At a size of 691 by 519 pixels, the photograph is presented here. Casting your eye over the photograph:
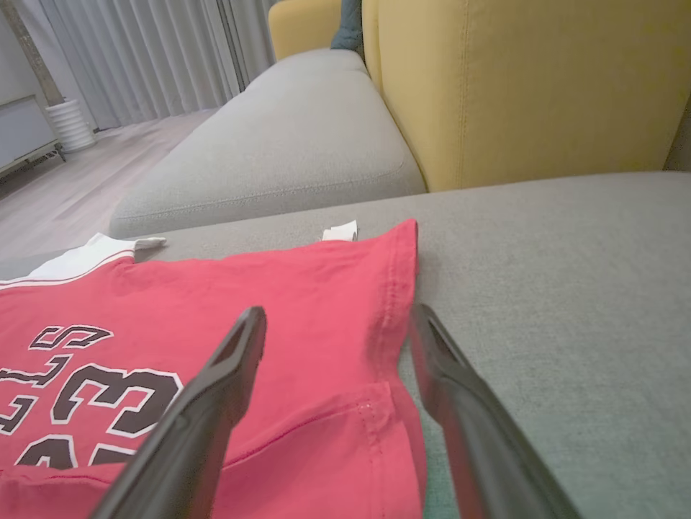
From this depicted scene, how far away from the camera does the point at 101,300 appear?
28.1 cm

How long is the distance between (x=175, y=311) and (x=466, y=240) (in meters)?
0.232

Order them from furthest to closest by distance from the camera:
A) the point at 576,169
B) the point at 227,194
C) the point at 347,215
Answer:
the point at 227,194 → the point at 576,169 → the point at 347,215

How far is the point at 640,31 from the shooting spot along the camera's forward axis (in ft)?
1.314

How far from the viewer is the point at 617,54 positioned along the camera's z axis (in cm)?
41.2

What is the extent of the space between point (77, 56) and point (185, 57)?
1047mm

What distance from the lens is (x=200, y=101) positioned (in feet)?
11.591

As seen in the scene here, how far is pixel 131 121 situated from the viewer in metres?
3.618

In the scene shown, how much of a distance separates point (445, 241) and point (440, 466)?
181 mm

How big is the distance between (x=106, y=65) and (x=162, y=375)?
426.2cm

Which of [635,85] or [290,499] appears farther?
[635,85]

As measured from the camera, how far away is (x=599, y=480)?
0.450 feet

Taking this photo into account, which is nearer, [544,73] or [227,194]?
[544,73]

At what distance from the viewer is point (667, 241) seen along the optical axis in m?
0.259

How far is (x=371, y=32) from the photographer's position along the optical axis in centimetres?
152.4

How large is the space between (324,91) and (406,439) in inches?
43.79

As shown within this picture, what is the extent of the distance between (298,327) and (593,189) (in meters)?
0.320

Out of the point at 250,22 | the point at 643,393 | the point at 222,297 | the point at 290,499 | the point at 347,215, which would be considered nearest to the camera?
the point at 290,499

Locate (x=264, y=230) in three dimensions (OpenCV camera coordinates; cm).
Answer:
(-8.4, -3.0, 36.7)

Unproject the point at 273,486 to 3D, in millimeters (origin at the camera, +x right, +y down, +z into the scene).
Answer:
(-30, 95, 139)

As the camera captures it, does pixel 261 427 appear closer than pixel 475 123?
Yes

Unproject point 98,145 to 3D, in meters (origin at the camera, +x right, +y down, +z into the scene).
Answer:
(-2.133, -0.990, 3.018)

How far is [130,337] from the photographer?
0.237 m
